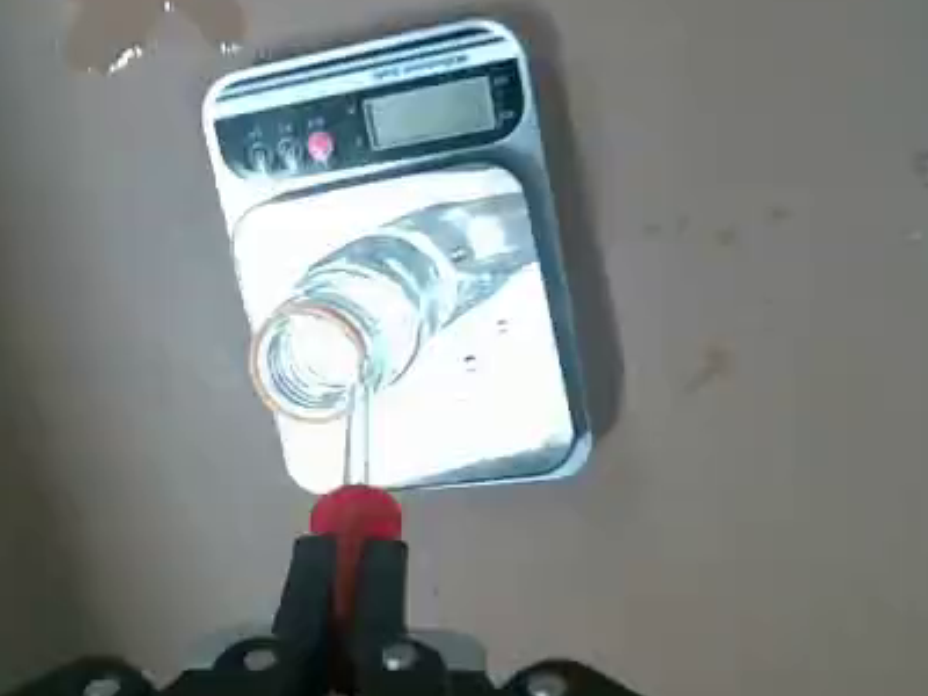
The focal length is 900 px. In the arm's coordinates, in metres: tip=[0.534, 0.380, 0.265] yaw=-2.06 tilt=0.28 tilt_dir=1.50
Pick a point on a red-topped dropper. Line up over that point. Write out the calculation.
Red-topped dropper: pixel (349, 518)
Where the gripper would land: (525, 275)
Offset right in the picture ≈ -0.003 m
Offset up in the picture ≈ 0.008 m (measured in the arm's xy plane; from this camera angle, the point appears below the landing spot)
Picture right, in the arm's axes = (cos(yaw), sin(yaw)) = (cos(-2.06), sin(-2.06)) = (-0.470, -0.883)
Picture up, in the arm's axes = (-sin(yaw), cos(yaw)) = (0.883, -0.470)
Move = offset right * picture right + offset up * picture up = -0.003 * (-0.470, -0.883) + 0.008 * (0.883, -0.470) = (0.008, -0.001) m
New position = tip + move = (0.534, 0.380) + (0.008, -0.001) = (0.542, 0.379) m
Length of the move = sqrt(0.008^2 + (-0.001)^2) = 0.008 m
Lined up to begin with (within 0.02 m)? 0.008 < 0.02, so yes
